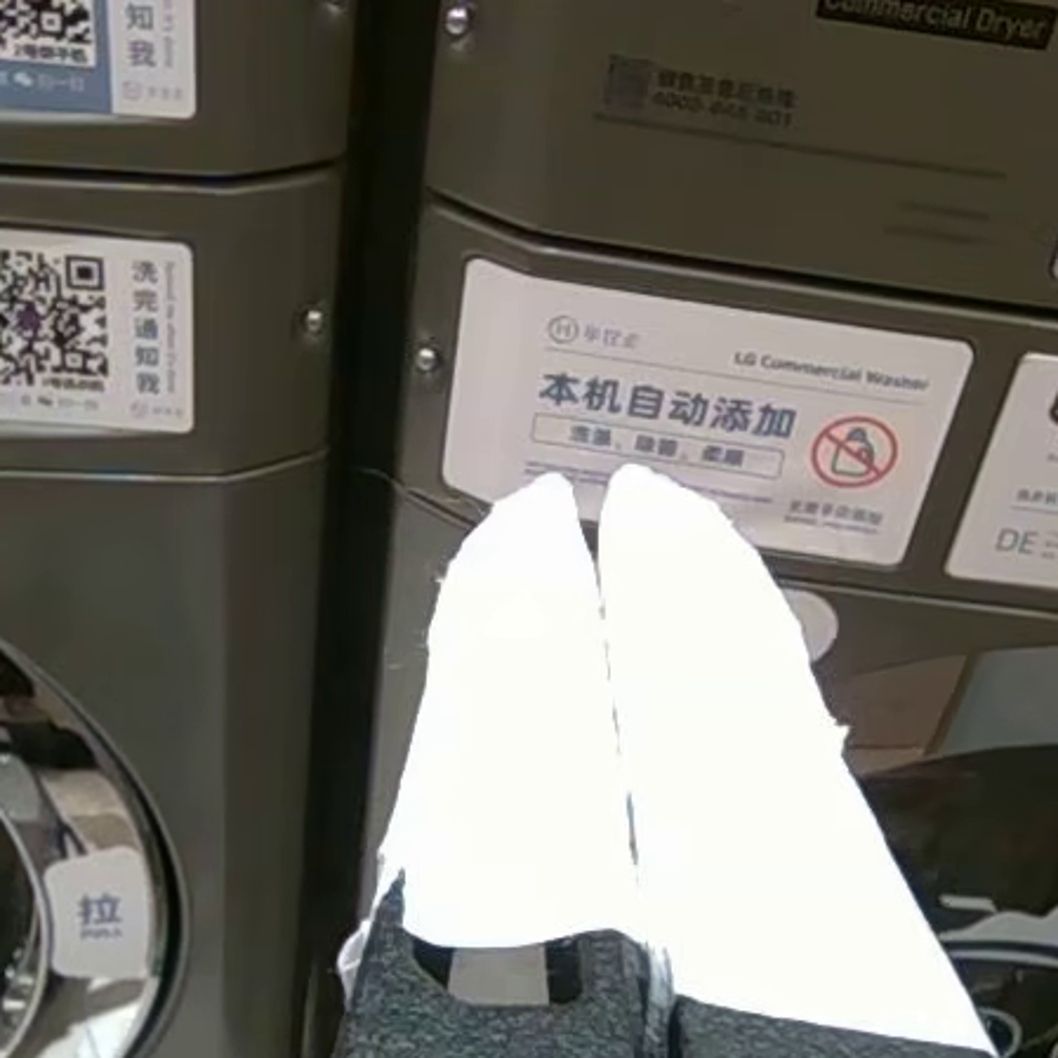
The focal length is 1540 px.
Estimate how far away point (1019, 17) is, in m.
0.49
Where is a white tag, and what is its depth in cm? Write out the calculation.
Position in the image: (778, 408)
Edges: (455, 376), (937, 456)
Span in the image = √((937 − 455)² + (456 − 376)²) = 489 px
Real span ≈ 18.7 cm
Depth = focal length × real span / span in the image = 1540 × 18.7 / 489 = 58.9 cm
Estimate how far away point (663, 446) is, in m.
0.59
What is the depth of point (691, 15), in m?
0.50
